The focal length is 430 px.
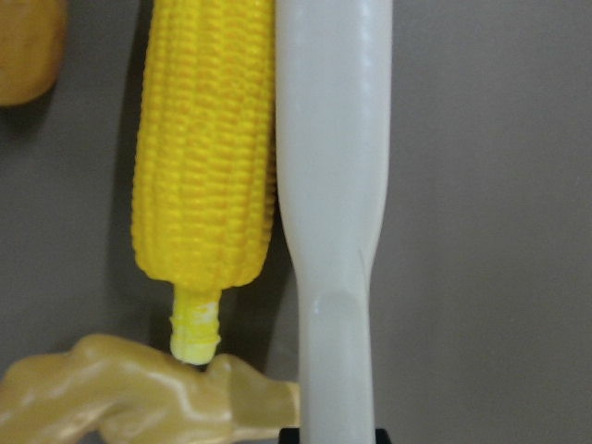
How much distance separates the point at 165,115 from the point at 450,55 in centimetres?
13.6

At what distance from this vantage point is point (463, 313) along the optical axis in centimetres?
21.5

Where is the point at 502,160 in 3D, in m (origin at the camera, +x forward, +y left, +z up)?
(0.212, -0.102, 0.030)

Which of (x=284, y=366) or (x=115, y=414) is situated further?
(x=284, y=366)

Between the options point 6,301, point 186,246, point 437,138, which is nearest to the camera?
point 186,246

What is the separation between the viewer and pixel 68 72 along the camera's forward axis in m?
0.171

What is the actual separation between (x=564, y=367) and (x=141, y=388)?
0.217m

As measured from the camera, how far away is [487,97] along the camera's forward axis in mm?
208

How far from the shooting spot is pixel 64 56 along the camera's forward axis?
0.170 m

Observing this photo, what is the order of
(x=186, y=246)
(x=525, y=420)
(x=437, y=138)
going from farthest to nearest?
(x=525, y=420)
(x=437, y=138)
(x=186, y=246)

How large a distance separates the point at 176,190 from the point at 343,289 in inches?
2.60

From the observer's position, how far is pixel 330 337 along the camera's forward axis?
0.402ft

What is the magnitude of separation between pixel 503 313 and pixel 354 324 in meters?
0.134

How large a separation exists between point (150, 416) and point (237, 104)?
0.402 ft

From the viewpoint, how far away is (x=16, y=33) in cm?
15.5

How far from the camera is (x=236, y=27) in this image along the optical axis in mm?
146

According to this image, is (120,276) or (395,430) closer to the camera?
(120,276)

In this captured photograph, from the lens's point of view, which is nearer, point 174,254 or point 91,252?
point 174,254

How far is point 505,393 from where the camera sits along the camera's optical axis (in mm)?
225

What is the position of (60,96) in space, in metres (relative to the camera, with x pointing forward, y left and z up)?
(0.171, 0.095, 0.050)

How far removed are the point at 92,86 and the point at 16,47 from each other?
2.8cm

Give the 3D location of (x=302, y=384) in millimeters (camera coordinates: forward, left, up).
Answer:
(125, -2, -48)

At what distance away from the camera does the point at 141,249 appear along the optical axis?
0.499 ft
